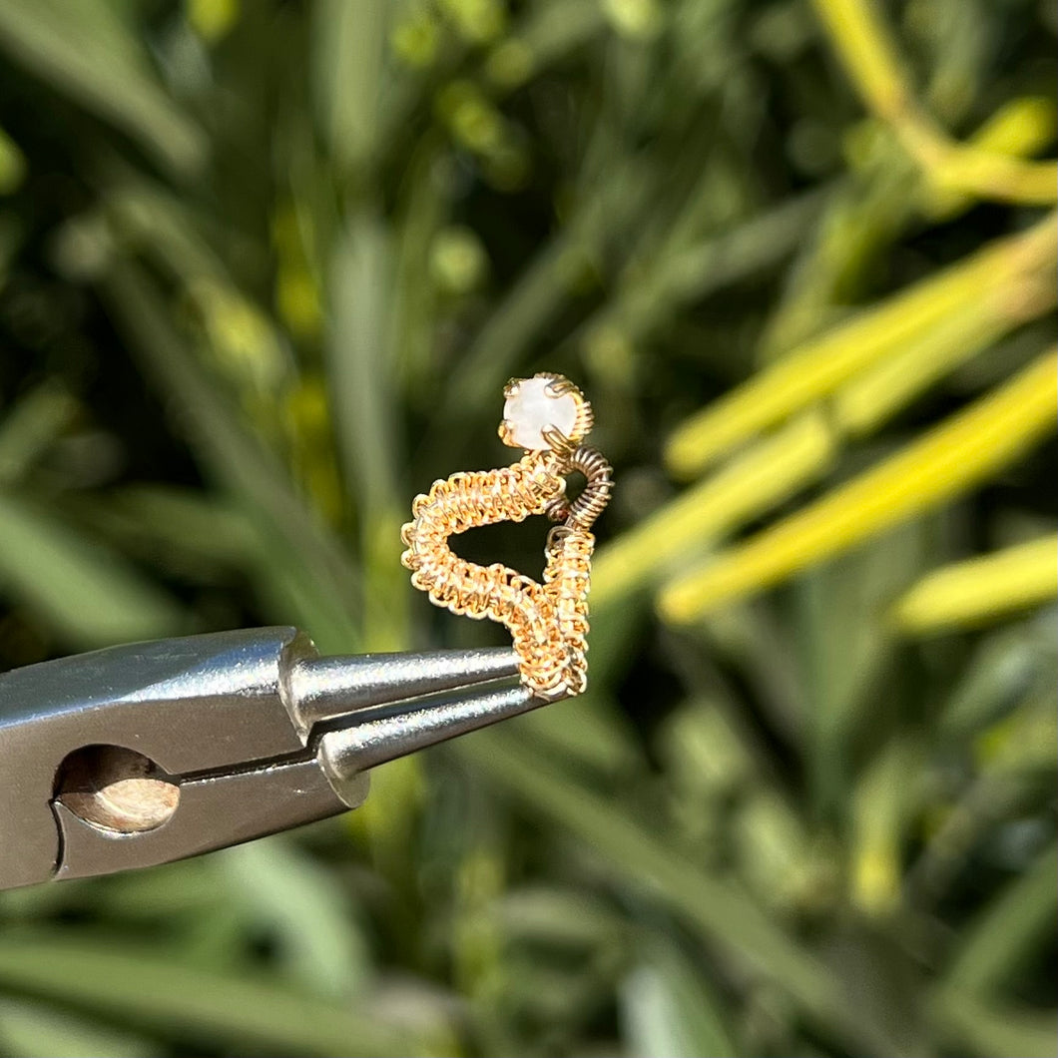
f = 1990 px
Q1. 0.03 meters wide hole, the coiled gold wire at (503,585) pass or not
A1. Yes.

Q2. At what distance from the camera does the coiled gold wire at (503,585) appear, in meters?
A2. Close to 0.140 meters.

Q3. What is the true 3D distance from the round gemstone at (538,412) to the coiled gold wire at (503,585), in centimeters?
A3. My estimate is 1.3 centimeters.

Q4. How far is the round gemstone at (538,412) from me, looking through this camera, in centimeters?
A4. 13.6 centimeters from the camera.

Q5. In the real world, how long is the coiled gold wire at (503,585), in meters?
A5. It measures roughly 0.022 meters.

